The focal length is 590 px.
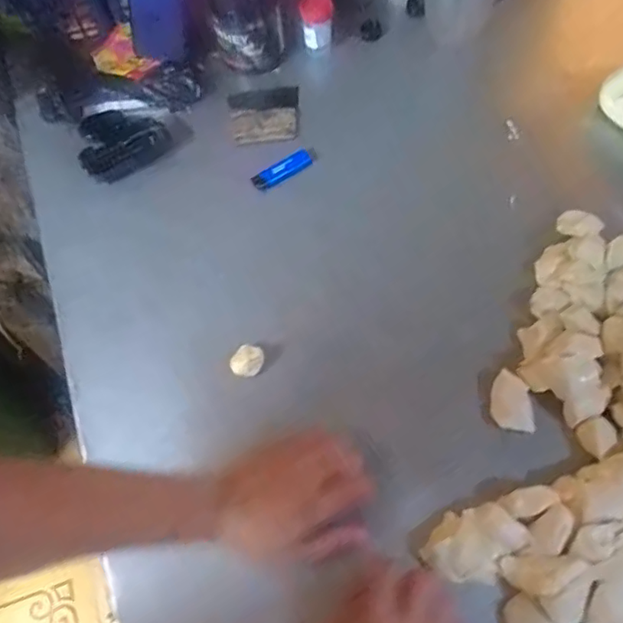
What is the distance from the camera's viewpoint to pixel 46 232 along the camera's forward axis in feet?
2.267

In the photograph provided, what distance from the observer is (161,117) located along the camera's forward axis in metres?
0.782

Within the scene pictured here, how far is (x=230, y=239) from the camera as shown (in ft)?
2.280

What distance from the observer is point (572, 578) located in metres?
0.475

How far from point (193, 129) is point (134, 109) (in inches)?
3.65

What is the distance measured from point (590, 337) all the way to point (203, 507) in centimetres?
39.7

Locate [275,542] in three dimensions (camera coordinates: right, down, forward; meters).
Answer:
(-0.030, 0.191, 0.492)

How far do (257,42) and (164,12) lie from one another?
14.9 cm

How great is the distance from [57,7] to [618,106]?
2.426ft

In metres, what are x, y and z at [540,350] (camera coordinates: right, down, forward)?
(0.225, 0.038, 0.582)

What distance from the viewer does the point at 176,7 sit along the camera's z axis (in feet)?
2.654

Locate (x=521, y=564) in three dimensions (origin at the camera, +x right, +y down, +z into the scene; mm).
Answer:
(175, 211, 494)

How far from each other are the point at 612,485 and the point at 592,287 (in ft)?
0.659

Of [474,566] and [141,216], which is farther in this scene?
[141,216]

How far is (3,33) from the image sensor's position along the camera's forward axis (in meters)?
0.785

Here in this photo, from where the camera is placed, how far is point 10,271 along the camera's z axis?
1.023m

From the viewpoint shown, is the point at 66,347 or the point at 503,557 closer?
the point at 503,557

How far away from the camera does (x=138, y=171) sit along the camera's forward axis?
0.746 meters

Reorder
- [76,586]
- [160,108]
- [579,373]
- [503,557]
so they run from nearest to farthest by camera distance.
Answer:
[503,557]
[579,373]
[160,108]
[76,586]

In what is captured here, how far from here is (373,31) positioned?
851 mm

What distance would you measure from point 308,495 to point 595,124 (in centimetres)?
57.2

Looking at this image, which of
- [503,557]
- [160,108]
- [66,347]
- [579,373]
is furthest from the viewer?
[160,108]

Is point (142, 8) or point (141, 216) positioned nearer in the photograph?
point (141, 216)
